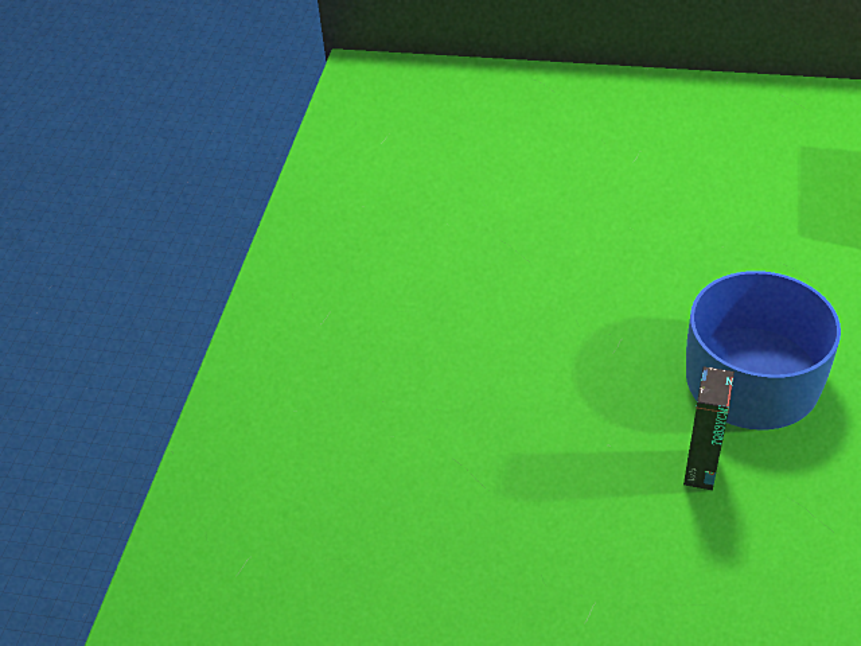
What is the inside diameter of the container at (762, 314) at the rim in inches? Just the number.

5.1

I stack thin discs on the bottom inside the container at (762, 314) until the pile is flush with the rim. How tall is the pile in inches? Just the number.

2.9

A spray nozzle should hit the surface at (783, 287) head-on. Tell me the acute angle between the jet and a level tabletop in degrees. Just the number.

0

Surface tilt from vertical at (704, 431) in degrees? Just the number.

0

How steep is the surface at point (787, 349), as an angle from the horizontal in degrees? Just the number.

1

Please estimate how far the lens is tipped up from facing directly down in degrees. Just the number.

43

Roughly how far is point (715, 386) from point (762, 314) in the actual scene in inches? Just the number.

8.3

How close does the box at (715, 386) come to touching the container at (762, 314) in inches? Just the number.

1.4

